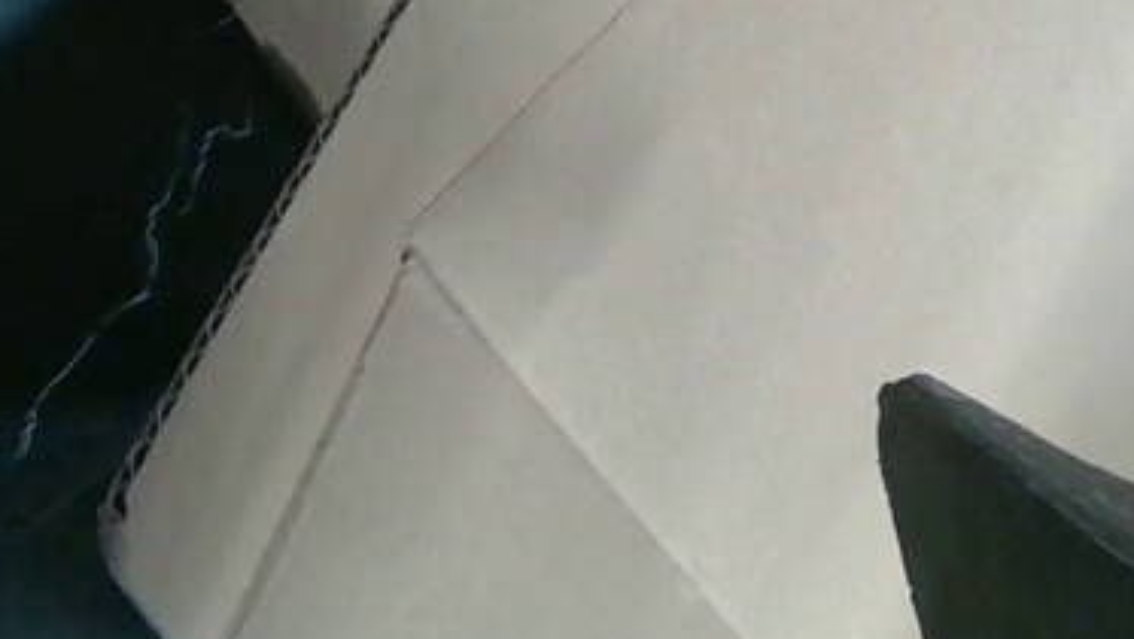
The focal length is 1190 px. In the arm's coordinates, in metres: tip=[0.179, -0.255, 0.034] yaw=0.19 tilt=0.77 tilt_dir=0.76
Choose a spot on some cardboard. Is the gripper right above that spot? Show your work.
Cardboard: at (509, 497)
Spot straight below the gripper: (437, 324)
Error right in the image ≈ 0.012 m
Error up in the image ≈ -0.036 m
Image right, in the arm's axes = (cos(yaw), sin(yaw)) = (cos(0.19), sin(0.19)) = (0.982, 0.189)
Image up, in the arm's axes = (-sin(yaw), cos(yaw)) = (-0.189, 0.982)
Move = error right * image right + error up * image up = 0.012 * (0.982, 0.189) + (-0.036) * (-0.189, 0.982) = (0.019, -0.033) m
Target = tip + move = (0.179, -0.255) + (0.019, -0.033) = (0.198, -0.288) m
Length of the move = sqrt(0.019^2 + (-0.033)^2) = 0.038 m
Lined up (within 0.02 m)? 0.038 >= 0.02, so no
